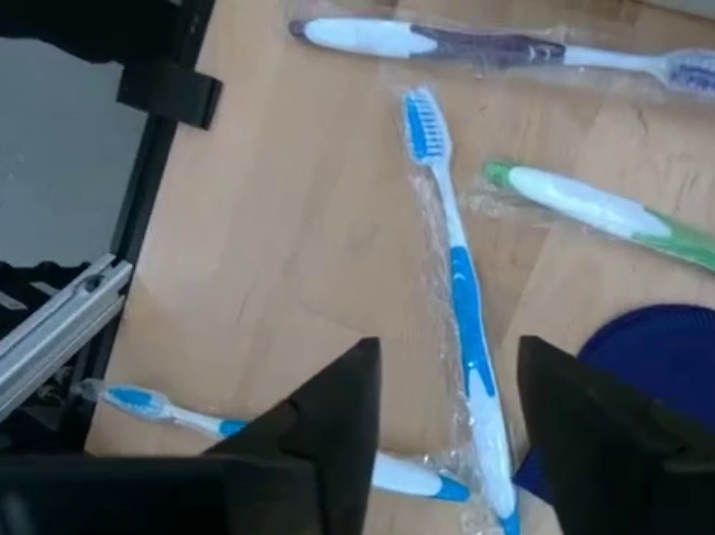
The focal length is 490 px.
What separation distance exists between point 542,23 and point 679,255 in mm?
105

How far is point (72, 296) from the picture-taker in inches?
9.64

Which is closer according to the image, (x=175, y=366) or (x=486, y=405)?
(x=486, y=405)

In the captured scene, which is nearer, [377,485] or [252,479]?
[252,479]

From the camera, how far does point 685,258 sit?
0.17 m

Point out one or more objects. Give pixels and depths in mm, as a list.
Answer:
- blue-and-white toothbrush [456, 300]: 199 mm
- black frame rail [151, 168]: 262 mm
- green-handled toothbrush [671, 232]: 169 mm

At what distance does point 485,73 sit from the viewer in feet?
0.65

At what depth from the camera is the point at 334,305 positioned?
22.7 cm

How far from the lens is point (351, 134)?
0.22m

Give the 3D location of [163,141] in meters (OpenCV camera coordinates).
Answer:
(-0.098, -0.064, 0.259)

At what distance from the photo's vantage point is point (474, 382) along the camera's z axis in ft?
0.64

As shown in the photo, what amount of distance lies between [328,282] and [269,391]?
2.44 inches

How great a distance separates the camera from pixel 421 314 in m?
0.21

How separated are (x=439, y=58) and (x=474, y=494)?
185mm

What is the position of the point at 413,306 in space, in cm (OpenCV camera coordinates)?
(2.5, 1.7, 21.3)

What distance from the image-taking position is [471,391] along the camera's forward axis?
0.640 feet

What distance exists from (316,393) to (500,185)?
0.15 metres

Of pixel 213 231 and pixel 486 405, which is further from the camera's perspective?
pixel 213 231
